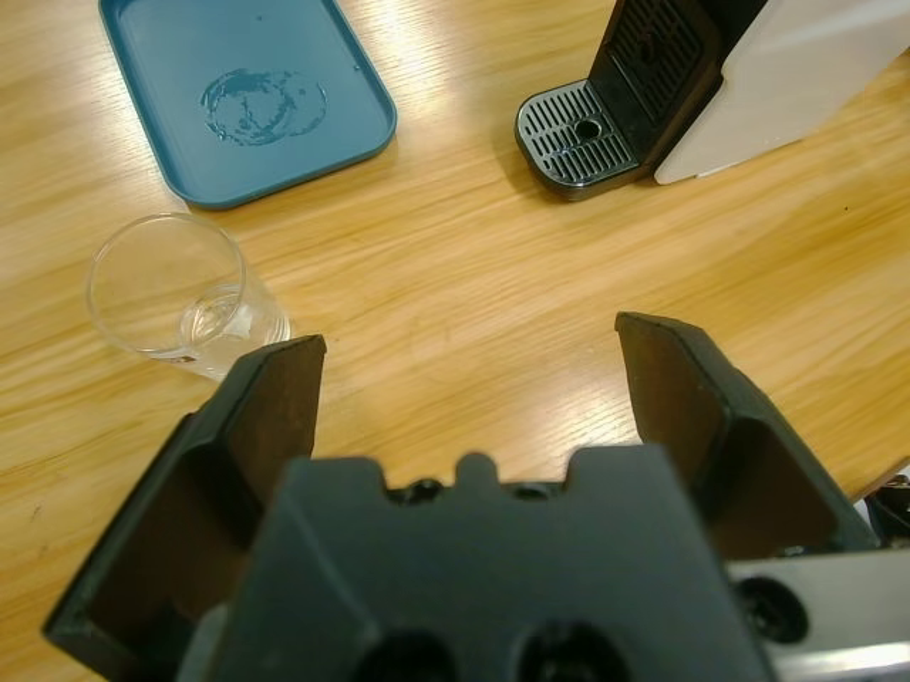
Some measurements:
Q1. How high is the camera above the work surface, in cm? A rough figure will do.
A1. The camera is at 28 centimetres.

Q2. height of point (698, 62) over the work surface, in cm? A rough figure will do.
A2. Its height is 11 centimetres.

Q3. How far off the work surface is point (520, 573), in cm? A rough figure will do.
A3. Its height is 23 centimetres.

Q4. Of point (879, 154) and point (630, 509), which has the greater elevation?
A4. It's point (630, 509).

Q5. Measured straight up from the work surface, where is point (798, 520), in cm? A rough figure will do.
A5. Its height is 22 centimetres.

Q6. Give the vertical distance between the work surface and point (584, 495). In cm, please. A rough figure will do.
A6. It's 23 centimetres up.

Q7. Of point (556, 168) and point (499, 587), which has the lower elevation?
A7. Point (556, 168) is lower.

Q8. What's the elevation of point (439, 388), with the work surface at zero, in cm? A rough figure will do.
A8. It's 0 centimetres up.

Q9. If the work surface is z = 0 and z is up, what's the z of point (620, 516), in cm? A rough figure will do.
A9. Its height is 23 centimetres.

